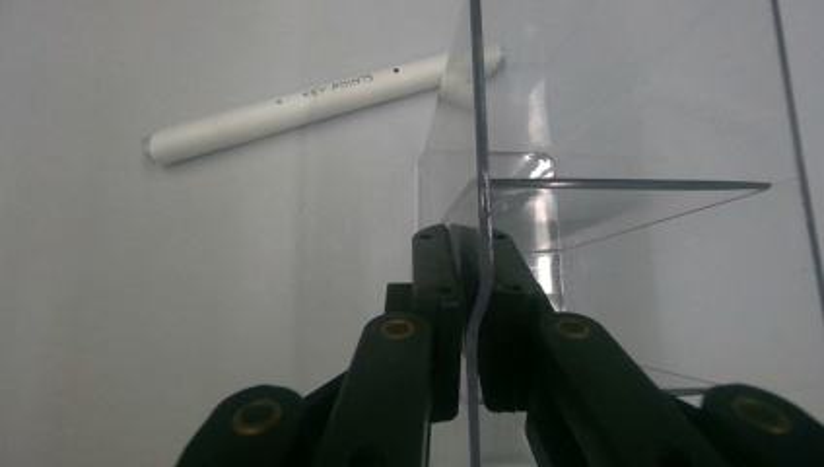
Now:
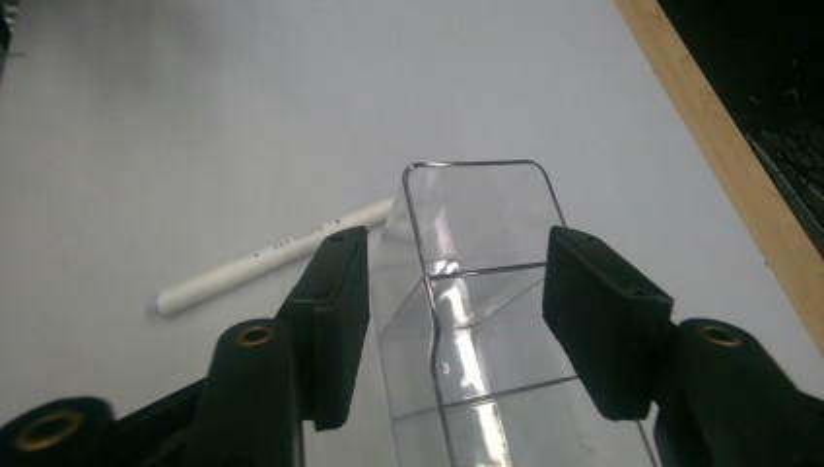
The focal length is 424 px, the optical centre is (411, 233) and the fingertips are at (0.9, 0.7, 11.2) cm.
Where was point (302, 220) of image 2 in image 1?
[347, 65]
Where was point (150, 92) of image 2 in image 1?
out of view
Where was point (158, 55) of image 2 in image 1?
out of view
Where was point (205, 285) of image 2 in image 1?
[212, 135]
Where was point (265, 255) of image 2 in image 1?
[291, 104]
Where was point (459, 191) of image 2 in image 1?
[574, 52]
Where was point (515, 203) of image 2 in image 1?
[661, 78]
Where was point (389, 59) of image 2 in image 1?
out of view
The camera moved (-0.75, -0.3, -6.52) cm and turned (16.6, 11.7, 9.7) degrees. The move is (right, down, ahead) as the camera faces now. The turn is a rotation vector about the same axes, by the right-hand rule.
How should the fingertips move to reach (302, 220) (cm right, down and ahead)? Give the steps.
In image 1: (347, 65)
Lens distortion: small
Without the rotation = (347, 65) rotated by (-16.6, -11.7, -9.7) degrees = (244, 210)
Shift in x = 244 − 302 = -58 px
Pixels from centre = 244 − 411 = -167 px
Depth = (focal length × move right − pixels from centre × move ahead) ÷ shift = (424 × (-0.75) − (-167) × (-6.52)) ÷ (-58) = (-318 − 1088.84) ÷ (-58) = -1406.84 ÷ (-58) = 24.3 cm
Right of the camera = (x − centre x) × depth ÷ focal length = (302 − 411) × 24.3 ÷ 424 = -6.2 cm
Down from the camera = (y − centre y) × depth ÷ focal length = (220 − 233) × 24.3 ÷ 424 = -0.7 cm
From the fingertips = (right, down, depth) − fingertips = (-6.2, -0.7, 24.3) − (0.9, 0.7, 11.2) = (-7.1, -1.4, 13.1) cm
Would the fingertips close on that exact spot? no
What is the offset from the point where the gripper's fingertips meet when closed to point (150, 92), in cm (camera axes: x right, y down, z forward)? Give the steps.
In image 1: out of view, so can't triangulate
Depth by eye ≈ 25.9 cm
Right of the camera ≈ -16.1 cm
Down from the camera ≈ -8.7 cm
From the fingertips = (right, down, depth) − fingertips = (-16.1, -8.7, 25.9) − (0.9, 0.7, 11.2) = (-17.0, -9.4, 14.7) cm
Would the fingertips close on that exact spot? no
